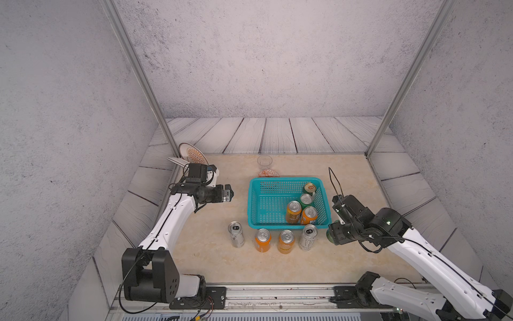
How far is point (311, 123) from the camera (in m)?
1.101
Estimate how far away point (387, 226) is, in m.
0.459
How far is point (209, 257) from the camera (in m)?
0.847
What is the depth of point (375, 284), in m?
0.634
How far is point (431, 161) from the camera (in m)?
0.816
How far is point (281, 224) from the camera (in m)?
0.940
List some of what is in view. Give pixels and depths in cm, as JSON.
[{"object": "white monster energy can", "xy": [308, 236], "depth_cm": 75.7}, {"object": "silver drink can", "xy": [235, 228], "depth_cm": 77.9}, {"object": "clear plastic cup", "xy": [264, 161], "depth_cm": 115.3}, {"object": "patterned upright plate", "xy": [188, 152], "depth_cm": 105.9}, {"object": "red patterned bowl", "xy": [266, 173], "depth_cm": 109.1}, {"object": "brown gold drink can", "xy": [309, 188], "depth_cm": 93.4}]
